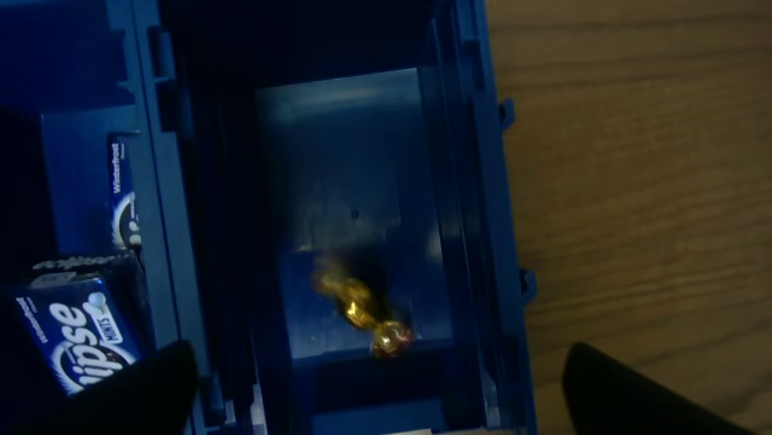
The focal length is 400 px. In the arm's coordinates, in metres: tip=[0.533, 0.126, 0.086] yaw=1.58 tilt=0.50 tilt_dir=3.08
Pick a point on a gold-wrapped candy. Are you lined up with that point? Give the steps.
Gold-wrapped candy: pixel (366, 309)
Going straight down, the gripper lands at: (378, 283)
Gap right in the image ≈ -0.005 m
Gap up in the image ≈ -0.010 m
Image right, in the arm's axes = (cos(yaw), sin(yaw)) = (cos(1.58), sin(1.58)) = (-0.009, 1.000)
Image up, in the arm's axes = (-sin(yaw), cos(yaw)) = (-1.000, -0.009)
Move = gap right × image right + gap up × image up = -0.005 × (-0.009, 1.000) + (-0.010) × (-1.000, -0.009) = (0.010, -0.005) m
Goal = tip + move = (0.533, 0.126) + (0.010, -0.005) = (0.543, 0.121) m
Distance to move = √(0.010² + (-0.005)²) = 0.011 m
Lined up (within 0.02 m)? 0.011 < 0.02, so yes
